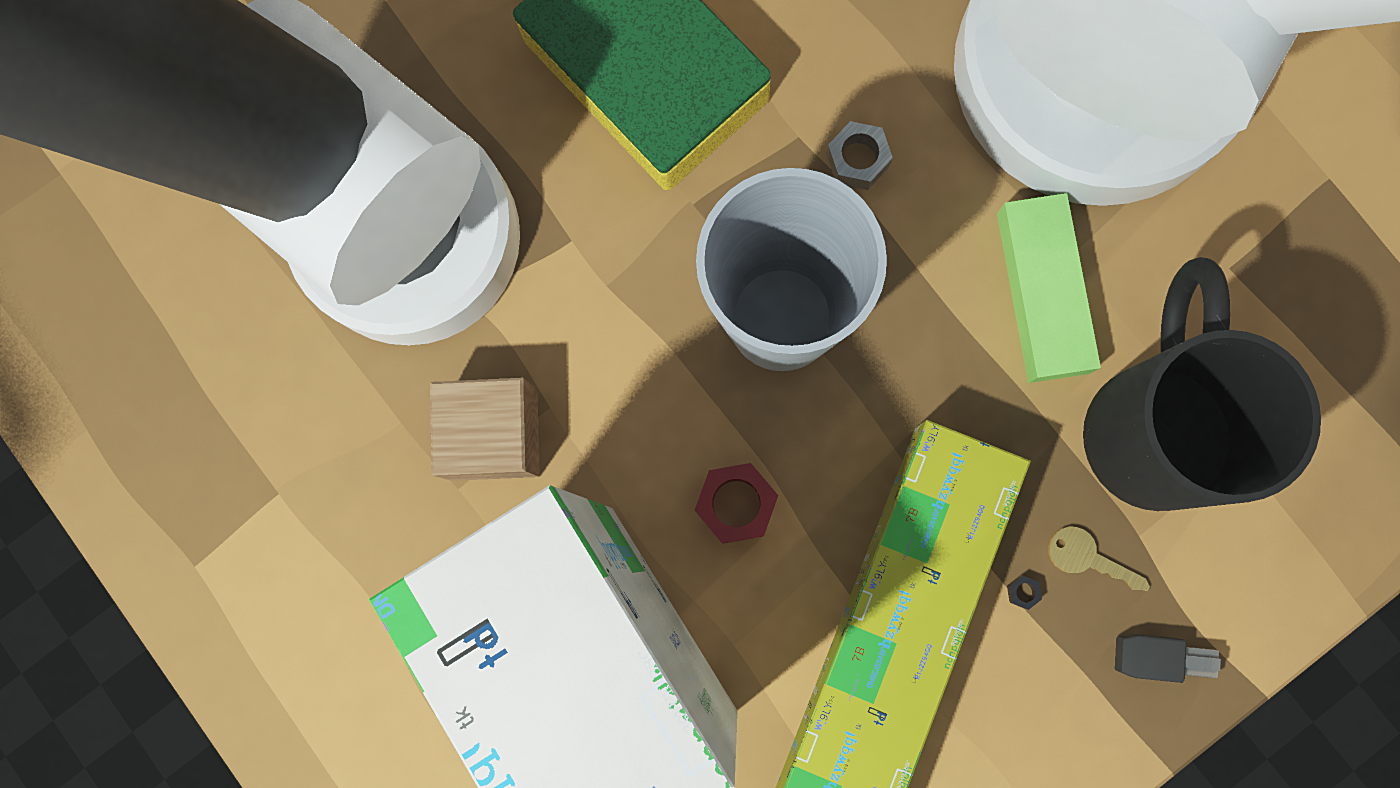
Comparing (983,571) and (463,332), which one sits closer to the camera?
(983,571)

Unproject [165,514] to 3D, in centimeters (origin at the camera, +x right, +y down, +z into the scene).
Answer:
(-24.2, 5.5, 56.7)

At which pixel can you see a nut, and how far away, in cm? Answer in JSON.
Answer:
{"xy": [1034, 596], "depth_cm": 54.3}

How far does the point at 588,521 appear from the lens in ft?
1.388

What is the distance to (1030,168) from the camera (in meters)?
0.550

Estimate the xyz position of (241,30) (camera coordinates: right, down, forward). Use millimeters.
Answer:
(-125, -99, 340)

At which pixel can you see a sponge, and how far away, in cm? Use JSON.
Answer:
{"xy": [650, 74], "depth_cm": 55.2}

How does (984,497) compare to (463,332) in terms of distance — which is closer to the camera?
(984,497)

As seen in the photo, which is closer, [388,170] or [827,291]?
[388,170]

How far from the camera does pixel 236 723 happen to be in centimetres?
55.4

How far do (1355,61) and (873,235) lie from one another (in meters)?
0.282

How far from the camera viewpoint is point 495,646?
1.220ft

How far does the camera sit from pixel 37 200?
58.8 cm

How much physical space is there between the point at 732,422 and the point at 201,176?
272mm

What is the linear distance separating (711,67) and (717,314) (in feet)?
0.492

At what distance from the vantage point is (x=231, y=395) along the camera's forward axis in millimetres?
573

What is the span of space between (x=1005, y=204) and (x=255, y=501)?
1.188ft

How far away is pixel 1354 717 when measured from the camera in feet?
4.086

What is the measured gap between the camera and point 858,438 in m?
0.560
